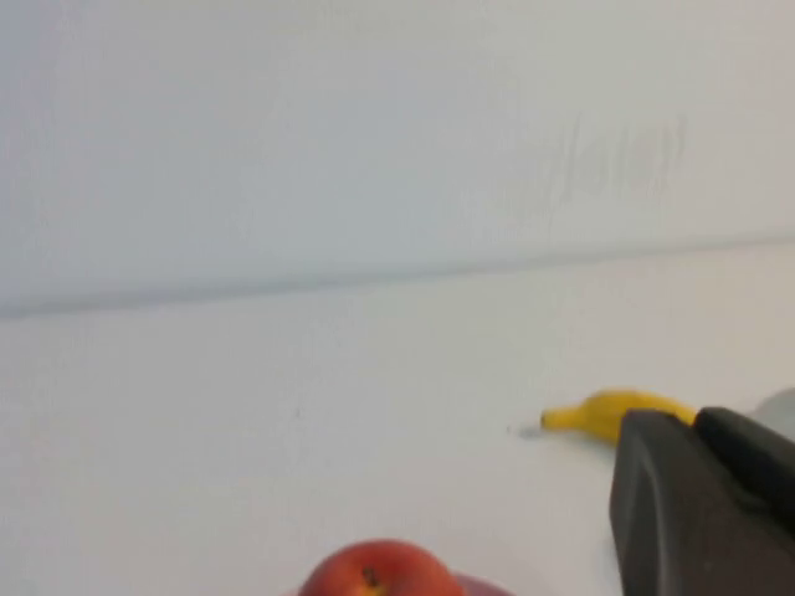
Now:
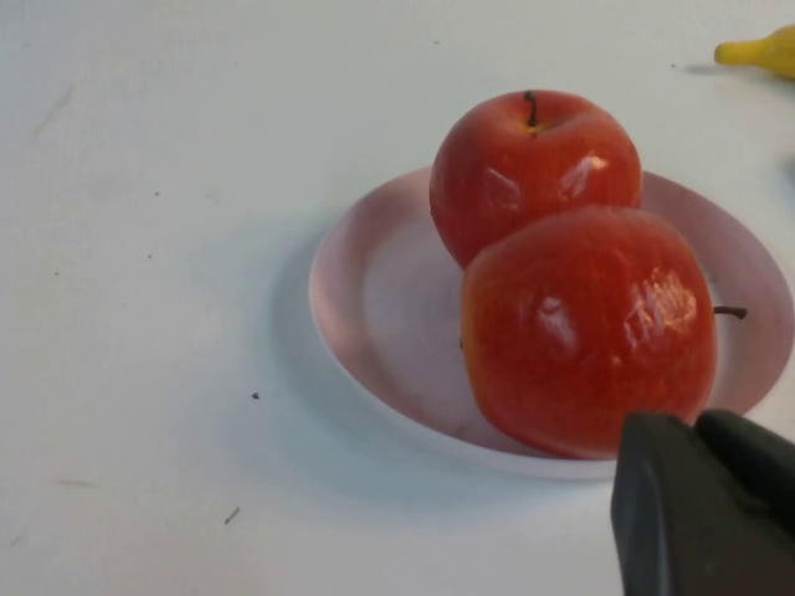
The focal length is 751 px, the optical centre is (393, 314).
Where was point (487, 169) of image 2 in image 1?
out of view
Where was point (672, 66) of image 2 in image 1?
[506, 428]
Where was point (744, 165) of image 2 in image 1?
[576, 543]
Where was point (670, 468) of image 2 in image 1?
on the gripper
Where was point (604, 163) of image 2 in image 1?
out of view
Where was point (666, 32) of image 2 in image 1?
[499, 389]
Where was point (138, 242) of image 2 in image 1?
out of view
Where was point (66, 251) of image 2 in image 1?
out of view
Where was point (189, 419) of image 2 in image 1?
out of view
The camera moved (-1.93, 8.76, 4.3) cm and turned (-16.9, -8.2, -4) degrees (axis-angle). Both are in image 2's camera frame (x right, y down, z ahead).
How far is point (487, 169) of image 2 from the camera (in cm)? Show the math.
Same point in image 1: out of view, so can't triangulate
Depth by eye ≈ 26.9 cm
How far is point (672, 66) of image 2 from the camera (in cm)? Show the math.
Same point in image 1: (506, 428)
Lens distortion: small
With the camera's turn undone = (506, 428) rotated by (16.9, 8.2, 4) degrees = (619, 216)
Disparity in y = 216 − 66 = 150 px
Pixels from centre = 216 − 314 = -98 px
Depth = (focal length × move down − pixels from centre × move ahead) ÷ disparity = (751 × 8.76 − (-98) × 4.3) ÷ 150 = (6578.76 − (-421.4)) ÷ 150 = 7000.16 ÷ 150 = 46.7 cm
